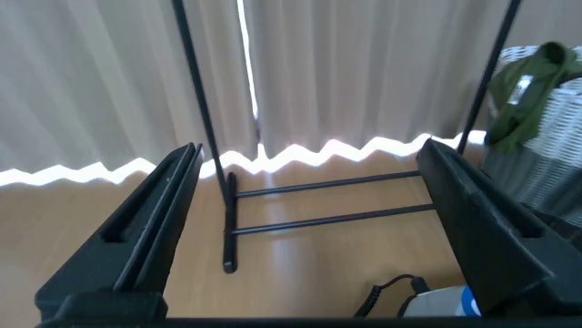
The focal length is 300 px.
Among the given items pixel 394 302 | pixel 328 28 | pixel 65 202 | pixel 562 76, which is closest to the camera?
pixel 562 76

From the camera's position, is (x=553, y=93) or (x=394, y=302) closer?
(x=553, y=93)

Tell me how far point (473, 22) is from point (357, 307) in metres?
0.90

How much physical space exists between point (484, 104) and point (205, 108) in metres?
0.82

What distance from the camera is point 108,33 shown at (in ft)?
2.79

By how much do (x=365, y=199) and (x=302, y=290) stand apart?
1.256 ft

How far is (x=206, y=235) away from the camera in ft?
3.08

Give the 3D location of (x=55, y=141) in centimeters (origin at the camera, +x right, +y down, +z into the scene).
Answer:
(-84.3, -7.5, 108.5)

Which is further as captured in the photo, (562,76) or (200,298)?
(200,298)

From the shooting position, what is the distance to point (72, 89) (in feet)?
3.15

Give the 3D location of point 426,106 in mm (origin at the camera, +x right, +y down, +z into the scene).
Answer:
(512, -206, 1088)

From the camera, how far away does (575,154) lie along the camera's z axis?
60.6cm

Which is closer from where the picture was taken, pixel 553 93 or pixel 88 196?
pixel 553 93

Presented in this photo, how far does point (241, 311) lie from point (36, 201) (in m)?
0.91

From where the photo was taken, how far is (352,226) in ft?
3.03

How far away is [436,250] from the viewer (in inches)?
33.15

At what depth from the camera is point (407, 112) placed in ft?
3.59

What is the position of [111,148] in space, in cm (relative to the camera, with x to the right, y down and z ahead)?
(-66.6, -5.1, 113.1)

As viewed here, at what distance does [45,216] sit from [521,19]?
170.4 cm

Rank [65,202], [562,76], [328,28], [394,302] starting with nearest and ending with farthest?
[562,76], [394,302], [328,28], [65,202]

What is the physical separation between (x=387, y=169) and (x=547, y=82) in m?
0.56

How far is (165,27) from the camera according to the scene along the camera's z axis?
0.84m

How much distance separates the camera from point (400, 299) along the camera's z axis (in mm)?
744
